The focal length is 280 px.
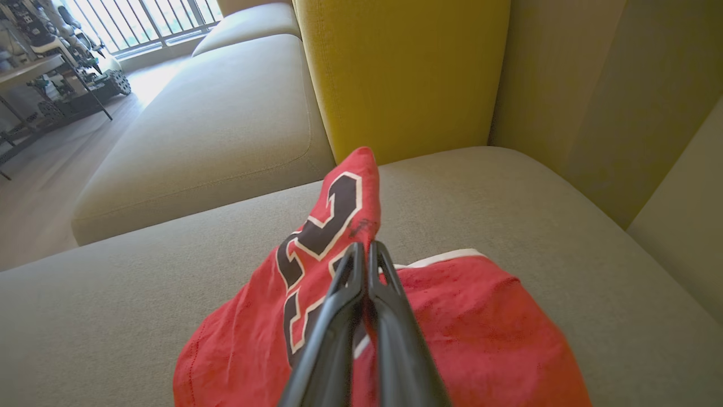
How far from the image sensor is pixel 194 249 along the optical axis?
35.3 centimetres

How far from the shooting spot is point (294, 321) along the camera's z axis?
0.464 feet

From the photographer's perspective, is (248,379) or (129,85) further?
(129,85)

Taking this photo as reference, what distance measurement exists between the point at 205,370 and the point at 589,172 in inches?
18.75

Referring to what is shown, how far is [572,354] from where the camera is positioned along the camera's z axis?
0.191m

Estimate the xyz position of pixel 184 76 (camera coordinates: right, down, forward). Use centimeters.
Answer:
(-66.8, -48.4, 104.6)

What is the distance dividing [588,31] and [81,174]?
7.112 ft

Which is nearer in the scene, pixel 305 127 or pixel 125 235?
pixel 125 235

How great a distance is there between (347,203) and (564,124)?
37.4cm

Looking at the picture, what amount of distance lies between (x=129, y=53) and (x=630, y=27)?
4.314 m

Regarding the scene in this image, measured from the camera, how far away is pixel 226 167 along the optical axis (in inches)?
22.16

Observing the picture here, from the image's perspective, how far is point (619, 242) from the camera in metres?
0.276

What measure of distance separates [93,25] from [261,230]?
4.308m

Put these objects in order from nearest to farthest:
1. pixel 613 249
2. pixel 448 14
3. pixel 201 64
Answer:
pixel 613 249 → pixel 448 14 → pixel 201 64

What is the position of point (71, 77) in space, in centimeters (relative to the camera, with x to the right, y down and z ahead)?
(-237.5, -103.9, 217.8)

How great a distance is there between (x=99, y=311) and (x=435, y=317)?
36.2 centimetres

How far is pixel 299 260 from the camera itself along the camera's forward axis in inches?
5.84

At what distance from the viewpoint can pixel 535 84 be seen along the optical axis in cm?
39.3

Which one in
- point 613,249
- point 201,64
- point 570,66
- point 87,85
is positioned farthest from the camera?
point 87,85

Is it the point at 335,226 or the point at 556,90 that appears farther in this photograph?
the point at 556,90

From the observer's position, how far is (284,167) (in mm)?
574

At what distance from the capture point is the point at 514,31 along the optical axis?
408 mm

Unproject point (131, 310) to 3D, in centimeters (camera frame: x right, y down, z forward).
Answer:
(-24.8, 11.5, 29.6)
